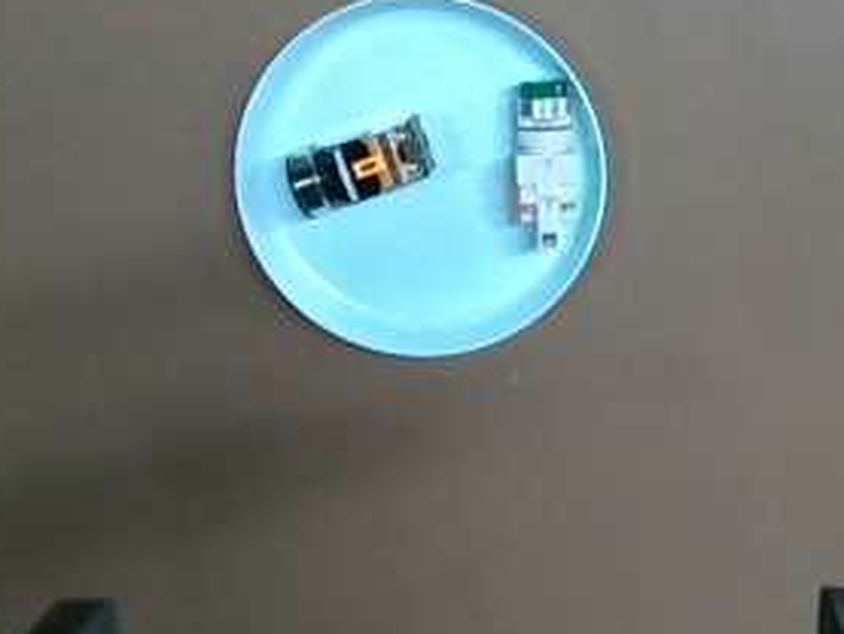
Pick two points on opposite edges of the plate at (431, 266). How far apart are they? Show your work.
Actual span: about 18.6 cm
Edges: (236, 175), (604, 175)
Span in the image = 604 - 236 = 368 px
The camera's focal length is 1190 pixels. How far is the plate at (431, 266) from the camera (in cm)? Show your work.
Distance from the camera = focal length * actual span / span in the image = 1190 * 18.6 / 368 = 60.1 cm
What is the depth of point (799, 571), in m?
0.65
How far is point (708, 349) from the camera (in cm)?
62.6
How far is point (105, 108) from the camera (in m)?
0.60
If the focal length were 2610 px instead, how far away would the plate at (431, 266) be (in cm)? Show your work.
Distance from the camera = focal length * actual span / span in the image = 2610 * 18.6 / 368 = 131.9 cm
